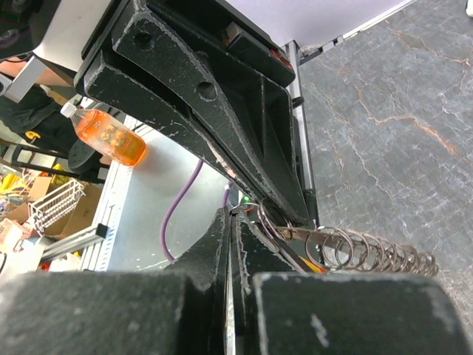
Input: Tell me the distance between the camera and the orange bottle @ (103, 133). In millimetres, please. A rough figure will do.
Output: 724
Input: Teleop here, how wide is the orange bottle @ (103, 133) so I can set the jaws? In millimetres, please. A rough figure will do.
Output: 84
